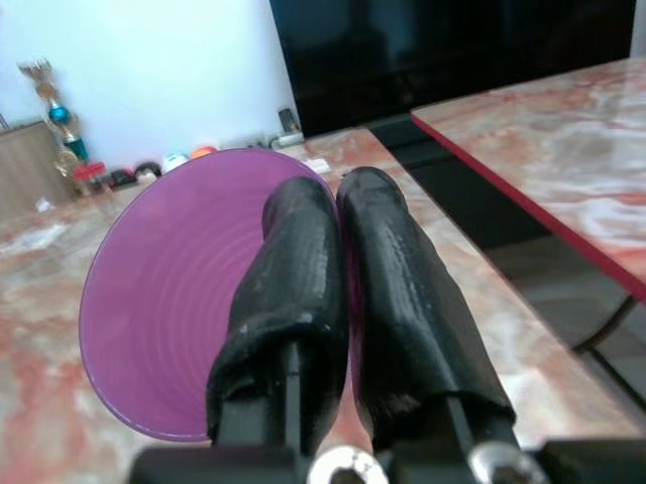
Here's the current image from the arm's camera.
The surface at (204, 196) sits 13 centimeters from the camera.
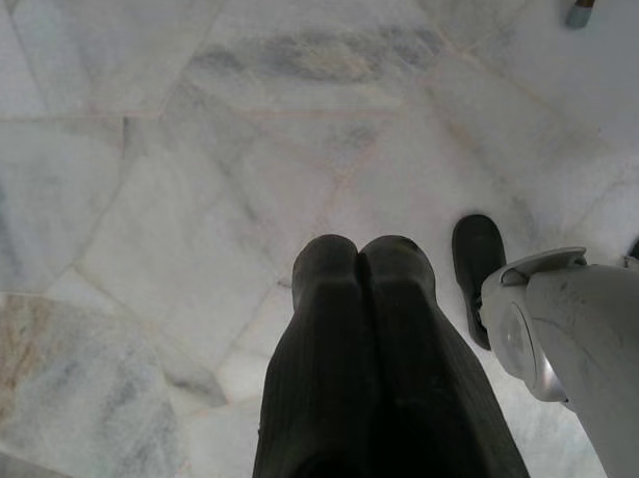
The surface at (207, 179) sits 66 centimeters from the camera.
